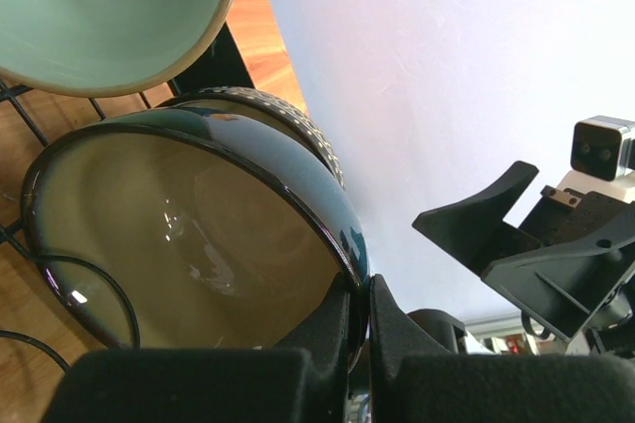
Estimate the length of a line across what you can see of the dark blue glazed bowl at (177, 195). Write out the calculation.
Physical span: about 11.7 cm
Opposite edges: (24, 227), (359, 227)
Span in pixels = 359 - 24 = 335 px
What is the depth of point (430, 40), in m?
0.58
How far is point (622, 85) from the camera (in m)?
0.58
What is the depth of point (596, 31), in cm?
55.5
